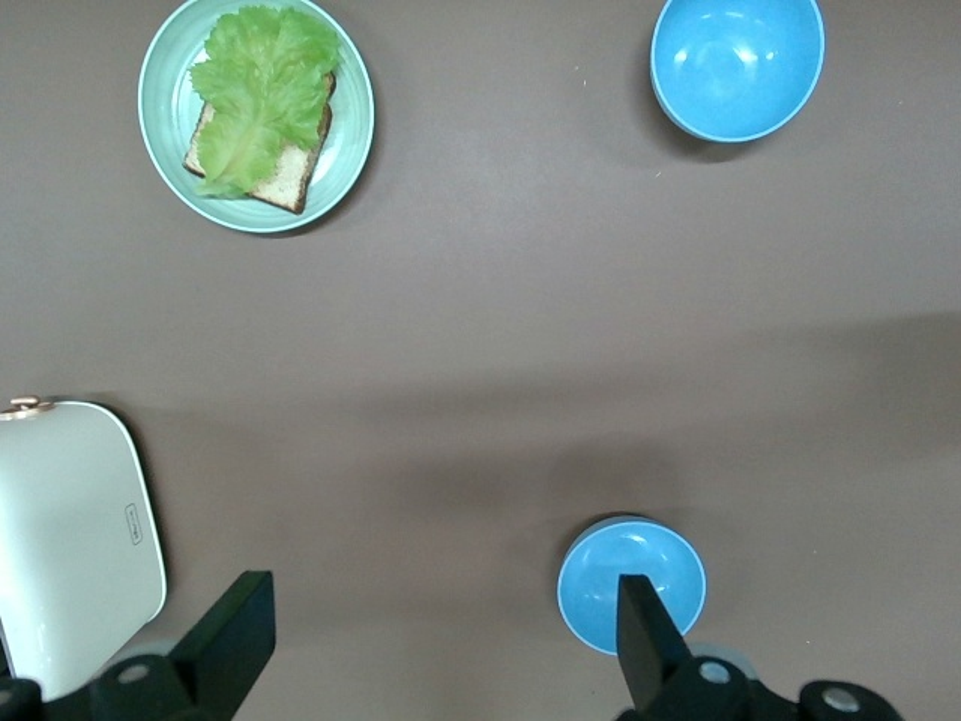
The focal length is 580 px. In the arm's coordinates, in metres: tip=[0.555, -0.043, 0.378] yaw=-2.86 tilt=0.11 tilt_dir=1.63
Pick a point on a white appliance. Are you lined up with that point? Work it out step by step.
White appliance: at (81, 559)
Spot straight below the gripper: (483, 355)
Error right in the picture ≈ -0.319 m
Error up in the picture ≈ -0.140 m
Picture right, in the arm's axes = (cos(yaw), sin(yaw)) = (cos(-2.86), sin(-2.86)) = (-0.961, -0.278)
Picture up, in the arm's axes = (-sin(yaw), cos(yaw)) = (0.278, -0.961)
Move = error right × picture right + error up × picture up = -0.319 × (-0.961, -0.278) + (-0.140) × (0.278, -0.961) = (0.268, 0.223) m
New position = tip + move = (0.555, -0.043) + (0.268, 0.223) = (0.823, 0.180) m
Length of the move = √(0.268² + 0.223²) = 0.349 m
Lined up (within 0.02 m)? 0.349 ≥ 0.02, so no
